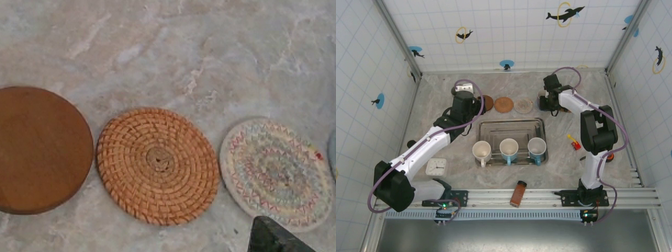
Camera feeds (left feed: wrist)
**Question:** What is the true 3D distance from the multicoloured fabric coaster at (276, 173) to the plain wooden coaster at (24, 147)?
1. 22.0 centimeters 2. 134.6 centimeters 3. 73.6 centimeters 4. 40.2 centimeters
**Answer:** 1. 22.0 centimeters

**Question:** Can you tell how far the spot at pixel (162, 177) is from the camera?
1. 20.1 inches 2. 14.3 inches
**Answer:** 2. 14.3 inches

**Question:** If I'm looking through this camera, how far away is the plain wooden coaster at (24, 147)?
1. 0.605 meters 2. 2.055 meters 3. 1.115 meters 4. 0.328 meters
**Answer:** 4. 0.328 meters

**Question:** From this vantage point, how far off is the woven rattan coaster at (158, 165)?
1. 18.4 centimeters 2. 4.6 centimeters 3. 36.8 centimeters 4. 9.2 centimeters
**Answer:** 3. 36.8 centimeters

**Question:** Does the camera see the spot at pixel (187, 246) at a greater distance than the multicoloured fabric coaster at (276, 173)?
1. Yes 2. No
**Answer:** 2. No

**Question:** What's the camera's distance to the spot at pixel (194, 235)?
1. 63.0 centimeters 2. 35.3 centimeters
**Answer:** 2. 35.3 centimeters

